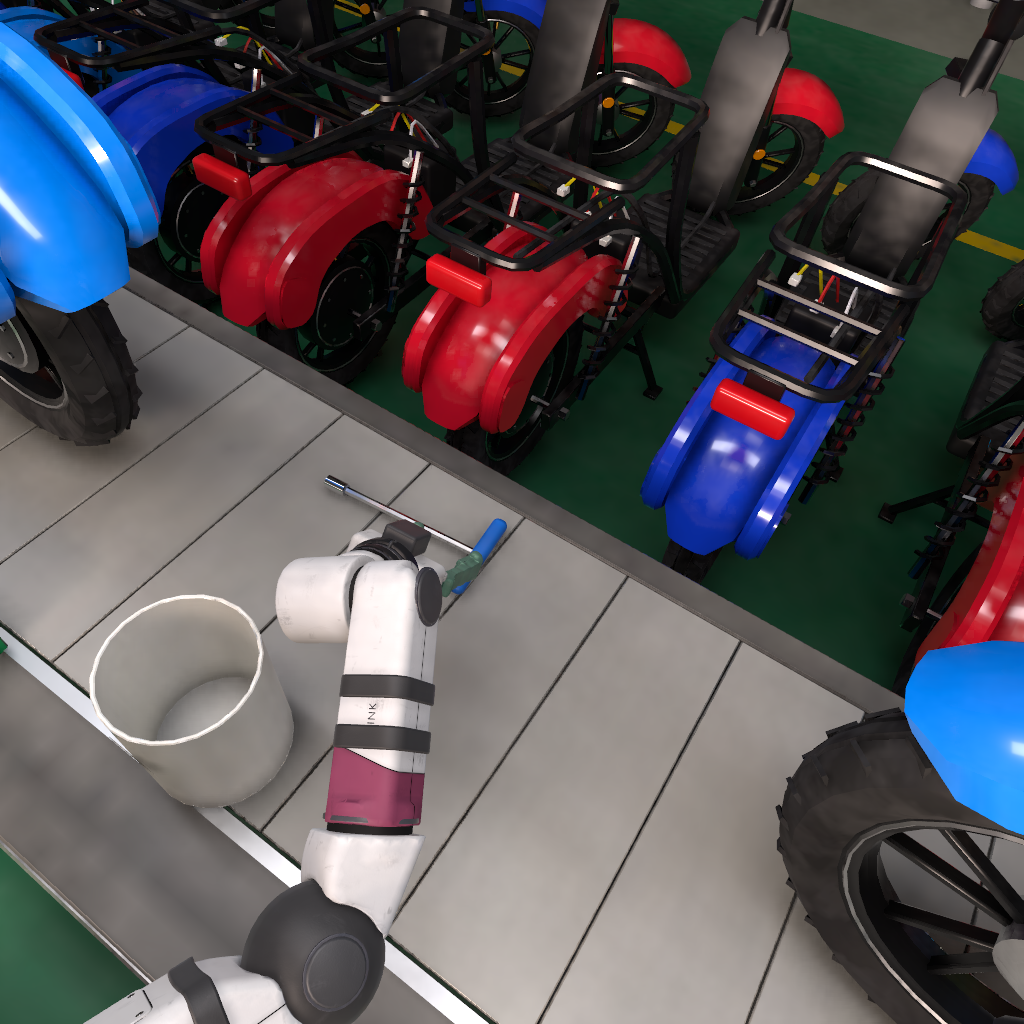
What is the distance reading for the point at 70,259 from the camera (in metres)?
0.662

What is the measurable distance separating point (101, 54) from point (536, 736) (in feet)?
5.846

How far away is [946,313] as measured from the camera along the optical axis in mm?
2067

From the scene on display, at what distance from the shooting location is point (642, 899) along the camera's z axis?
71.4 centimetres

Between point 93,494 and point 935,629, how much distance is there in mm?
1115

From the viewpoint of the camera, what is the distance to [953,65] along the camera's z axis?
1651 millimetres

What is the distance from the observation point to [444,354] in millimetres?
1211

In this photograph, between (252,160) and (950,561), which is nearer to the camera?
(252,160)

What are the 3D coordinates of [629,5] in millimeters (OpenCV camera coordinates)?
(502, -2164, 3238)

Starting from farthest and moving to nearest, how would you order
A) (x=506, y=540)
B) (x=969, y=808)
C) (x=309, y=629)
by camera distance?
(x=506, y=540), (x=309, y=629), (x=969, y=808)

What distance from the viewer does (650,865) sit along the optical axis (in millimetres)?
733

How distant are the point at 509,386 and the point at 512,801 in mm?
631

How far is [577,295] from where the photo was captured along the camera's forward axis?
122.5 cm

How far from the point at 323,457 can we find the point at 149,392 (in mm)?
277

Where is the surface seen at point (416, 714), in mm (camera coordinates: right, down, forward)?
(-67, 141, 529)

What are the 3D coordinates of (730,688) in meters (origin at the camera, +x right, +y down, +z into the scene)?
(0.246, 0.198, 0.852)

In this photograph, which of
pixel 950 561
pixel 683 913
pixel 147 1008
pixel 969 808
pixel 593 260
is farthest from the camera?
pixel 950 561

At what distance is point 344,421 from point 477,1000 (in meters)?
0.708

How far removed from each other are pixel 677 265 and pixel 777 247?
18.13 inches

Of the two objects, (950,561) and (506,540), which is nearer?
(506,540)

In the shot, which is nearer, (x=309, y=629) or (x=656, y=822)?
(x=309, y=629)

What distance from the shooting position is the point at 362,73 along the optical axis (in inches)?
102.92

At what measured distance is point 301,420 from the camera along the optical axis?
1.050m
